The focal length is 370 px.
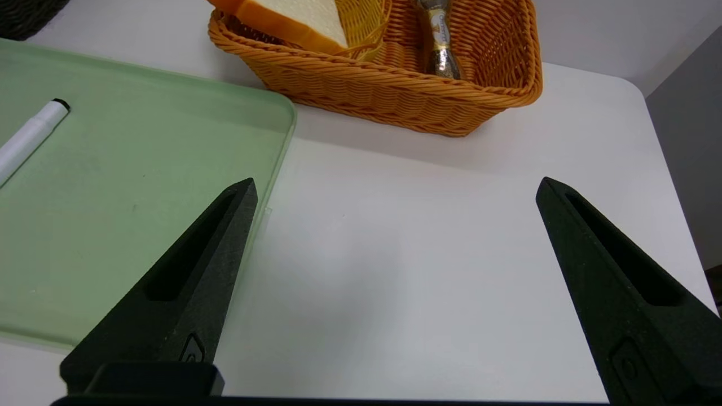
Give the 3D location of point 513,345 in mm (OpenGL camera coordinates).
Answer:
(116, -109, -282)

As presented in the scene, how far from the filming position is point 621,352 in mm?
75

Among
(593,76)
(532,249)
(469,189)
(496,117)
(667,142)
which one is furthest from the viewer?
(667,142)

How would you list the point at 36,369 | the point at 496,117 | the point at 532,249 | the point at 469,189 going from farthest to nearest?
the point at 496,117 → the point at 469,189 → the point at 532,249 → the point at 36,369

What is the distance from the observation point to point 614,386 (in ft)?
0.254

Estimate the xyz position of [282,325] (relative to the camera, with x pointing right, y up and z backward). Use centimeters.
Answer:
(-6.1, -8.9, -27.2)

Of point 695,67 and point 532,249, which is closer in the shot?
point 532,249

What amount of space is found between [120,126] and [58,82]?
0.305 feet

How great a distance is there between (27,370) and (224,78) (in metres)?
0.303

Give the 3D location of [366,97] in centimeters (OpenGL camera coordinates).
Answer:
(0.3, 10.3, -34.9)

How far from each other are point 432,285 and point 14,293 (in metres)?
0.311

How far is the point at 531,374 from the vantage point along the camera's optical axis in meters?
0.272

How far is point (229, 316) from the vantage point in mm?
271

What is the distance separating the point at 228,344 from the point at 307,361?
58 millimetres

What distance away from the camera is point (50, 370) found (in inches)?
9.49

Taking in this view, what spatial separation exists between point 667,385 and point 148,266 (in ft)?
1.024

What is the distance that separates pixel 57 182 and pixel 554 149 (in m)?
0.479

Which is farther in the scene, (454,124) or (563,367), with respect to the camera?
(454,124)

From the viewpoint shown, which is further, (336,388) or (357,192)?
(357,192)

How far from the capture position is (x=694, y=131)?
1.841ft

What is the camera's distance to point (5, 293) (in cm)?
26.2

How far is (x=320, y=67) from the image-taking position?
0.986 feet

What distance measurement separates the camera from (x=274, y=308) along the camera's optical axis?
27.8cm
